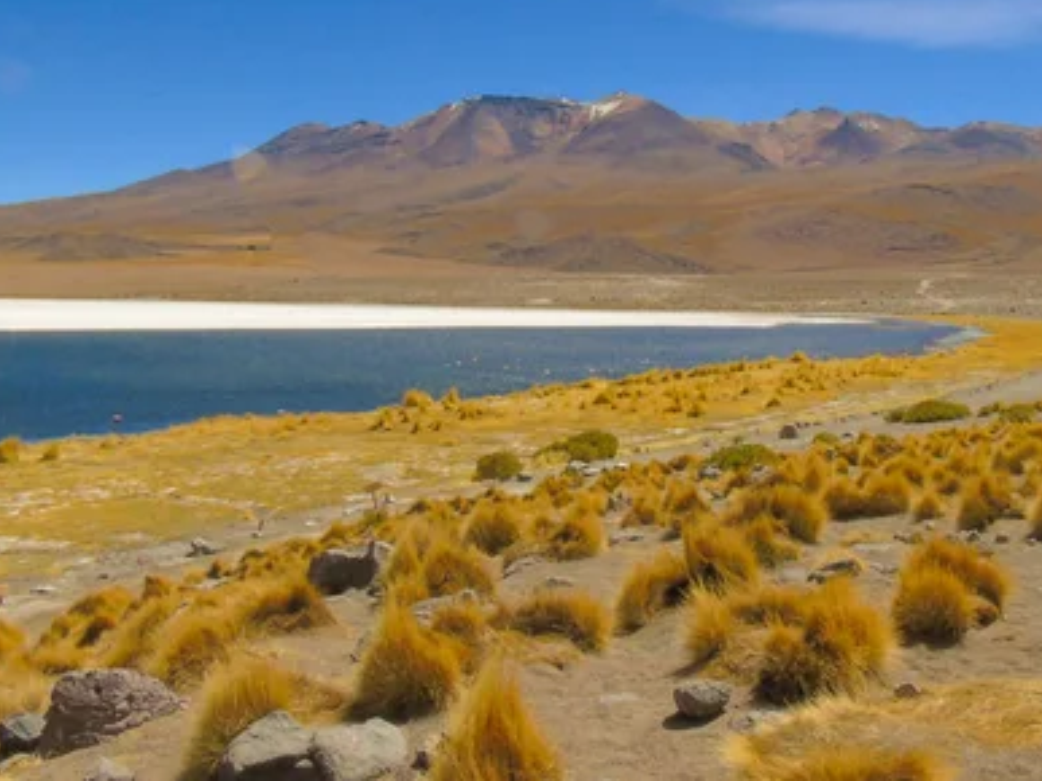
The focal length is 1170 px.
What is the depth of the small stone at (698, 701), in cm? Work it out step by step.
Endpoints: (673, 701), (731, 701)
Real size ~ 28.5 cm
Size in pixels = 731 - 673 = 58 px
Depth = focal length * real size / size in pixels = 1170 * 28.5 / 58 = 574.9 cm
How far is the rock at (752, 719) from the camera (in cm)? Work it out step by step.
Endpoints: (728, 723), (777, 715)
Real size ~ 23.1 cm
Size in pixels = sqrt((777 - 728)**2 + (723 - 715)**2) = 50 px
Depth = focal length * real size / size in pixels = 1170 * 23.1 / 50 = 540.5 cm
